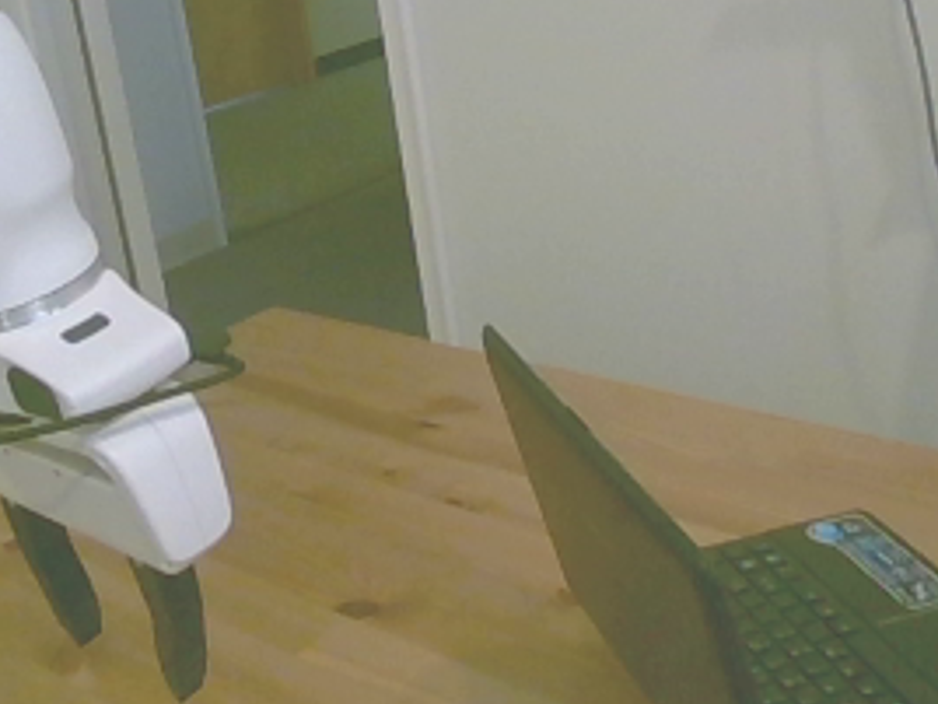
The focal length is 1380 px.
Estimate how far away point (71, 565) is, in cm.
72.0
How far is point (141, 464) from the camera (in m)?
0.584
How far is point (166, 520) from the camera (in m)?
0.592
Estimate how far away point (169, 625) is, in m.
0.653
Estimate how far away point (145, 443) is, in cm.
58.8
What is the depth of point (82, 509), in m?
0.637
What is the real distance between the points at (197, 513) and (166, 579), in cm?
6.2
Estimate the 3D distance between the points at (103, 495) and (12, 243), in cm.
12.1
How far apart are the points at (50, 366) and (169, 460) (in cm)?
6.5
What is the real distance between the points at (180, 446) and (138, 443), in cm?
2.0
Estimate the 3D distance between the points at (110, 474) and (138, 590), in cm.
7.4
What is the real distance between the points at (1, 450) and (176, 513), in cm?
12.7
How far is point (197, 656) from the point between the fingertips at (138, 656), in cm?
5.2
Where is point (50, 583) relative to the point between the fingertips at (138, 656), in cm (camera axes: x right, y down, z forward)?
-4.7, -3.6, 0.6
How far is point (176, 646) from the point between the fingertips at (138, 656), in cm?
6.1
